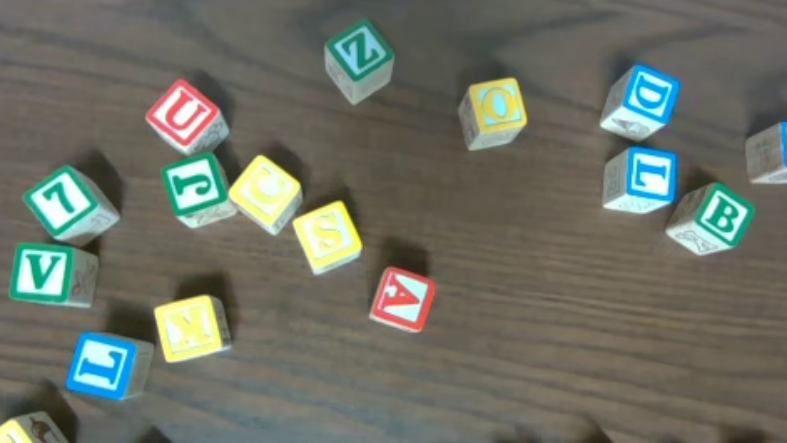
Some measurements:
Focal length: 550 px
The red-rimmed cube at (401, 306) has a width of 3.0 centimeters.
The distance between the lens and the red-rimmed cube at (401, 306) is 29.8 centimeters.
